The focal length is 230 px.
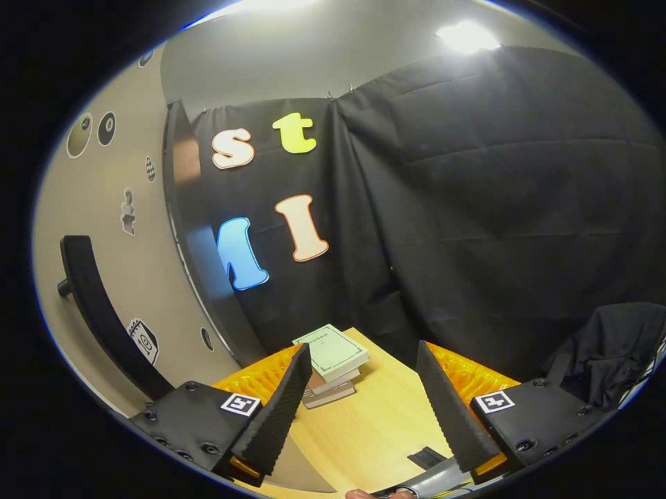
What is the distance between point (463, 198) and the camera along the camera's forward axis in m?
0.607

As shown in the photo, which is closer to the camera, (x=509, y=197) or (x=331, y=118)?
(x=509, y=197)

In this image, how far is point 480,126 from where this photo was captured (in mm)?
498

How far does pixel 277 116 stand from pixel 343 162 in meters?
0.452

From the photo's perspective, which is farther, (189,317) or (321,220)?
(321,220)

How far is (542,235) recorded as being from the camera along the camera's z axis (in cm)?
41.7

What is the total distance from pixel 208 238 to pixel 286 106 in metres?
0.914

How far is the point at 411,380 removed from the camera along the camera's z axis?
0.500 meters

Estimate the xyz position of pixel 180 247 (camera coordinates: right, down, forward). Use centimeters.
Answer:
(-26.0, -0.6, 30.8)

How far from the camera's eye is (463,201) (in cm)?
60.8

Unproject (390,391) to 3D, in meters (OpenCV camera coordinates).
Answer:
(0.147, 0.452, 0.485)

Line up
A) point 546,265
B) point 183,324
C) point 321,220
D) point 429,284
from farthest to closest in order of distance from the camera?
1. point 321,220
2. point 429,284
3. point 546,265
4. point 183,324

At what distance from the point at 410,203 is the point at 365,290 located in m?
0.469

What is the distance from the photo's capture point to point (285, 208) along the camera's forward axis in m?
0.897

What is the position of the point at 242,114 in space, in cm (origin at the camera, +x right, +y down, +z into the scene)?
(-47.1, -74.7, 82.4)

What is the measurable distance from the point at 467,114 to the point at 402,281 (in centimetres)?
77.2

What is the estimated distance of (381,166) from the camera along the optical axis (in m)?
0.844

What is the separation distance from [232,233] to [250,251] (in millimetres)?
106

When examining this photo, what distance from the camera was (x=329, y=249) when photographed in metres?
0.977

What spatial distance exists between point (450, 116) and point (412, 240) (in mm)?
558

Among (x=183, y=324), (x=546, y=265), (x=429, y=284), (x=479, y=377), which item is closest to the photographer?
(x=479, y=377)

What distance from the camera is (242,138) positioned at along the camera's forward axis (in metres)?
0.829

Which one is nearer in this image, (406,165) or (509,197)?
(509,197)
